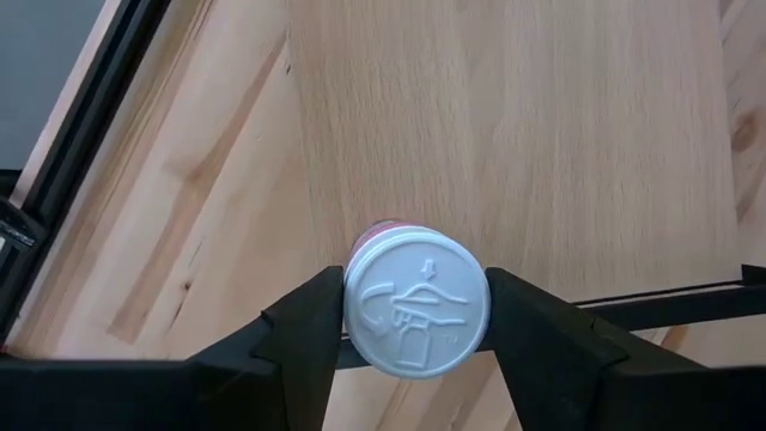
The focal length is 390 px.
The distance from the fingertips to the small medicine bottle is 1.7 cm.
